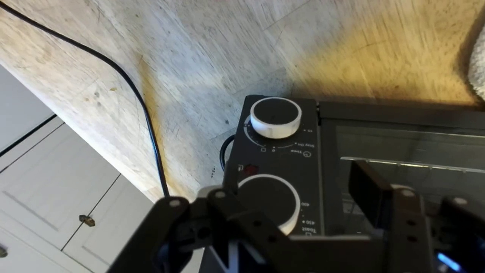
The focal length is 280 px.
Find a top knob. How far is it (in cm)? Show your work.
Position in the image: (275, 111)
Edges: (250, 117), (300, 117)
Span in pixels = 300 - 250 = 50 px
Real span ≈ 4.0 cm
Depth = focal length × real span / span in pixels = 280 × 4.0 / 50 = 22.4 cm
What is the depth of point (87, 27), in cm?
29.4
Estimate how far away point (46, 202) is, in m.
1.135
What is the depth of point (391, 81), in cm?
27.0
